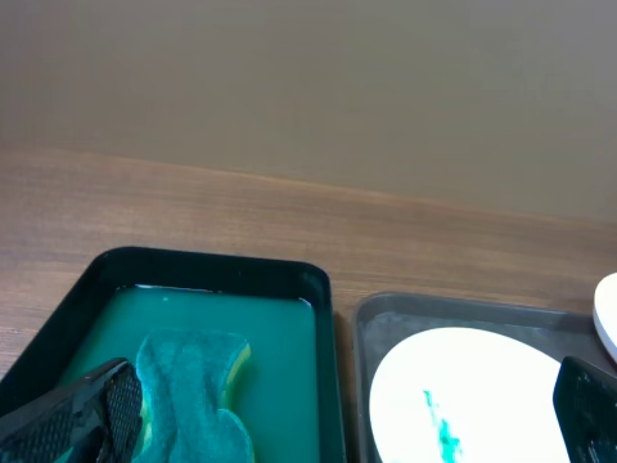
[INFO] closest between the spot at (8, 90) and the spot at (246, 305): spot at (246, 305)
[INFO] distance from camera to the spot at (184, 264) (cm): 36
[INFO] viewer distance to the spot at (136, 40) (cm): 53
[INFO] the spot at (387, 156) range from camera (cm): 59
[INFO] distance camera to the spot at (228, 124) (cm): 58
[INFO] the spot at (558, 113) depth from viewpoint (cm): 55
